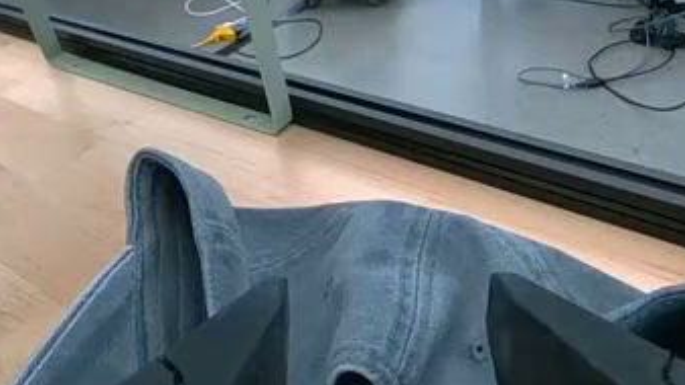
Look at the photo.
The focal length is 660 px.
In this photo, does the point at [11, 349] lie less than 5.2 inches from the point the shot was taken from? Write 1 for yes and 0 for no.
Answer: 0
For this image, determine the depth of the point at [505, 335].
Answer: 3.9 inches
How far does the point at [94, 175] lie from the point of view of this shot?
Answer: 14.0 inches
Could you figure out which of the point at [25, 371] and the point at [256, 236] is farther away?
Answer: the point at [256, 236]
Which would the camera see as farther away: the point at [536, 21] or the point at [181, 9]?
Answer: the point at [181, 9]
Please estimate how far the point at [25, 371] lies from the point at [256, 236].
Answer: 4.0 inches
what is distance between the point at [94, 175] and the point at [536, 21]
Answer: 93.4 inches
Any idea how far the point at [11, 349] is from the point at [181, 9]?
Answer: 116.6 inches
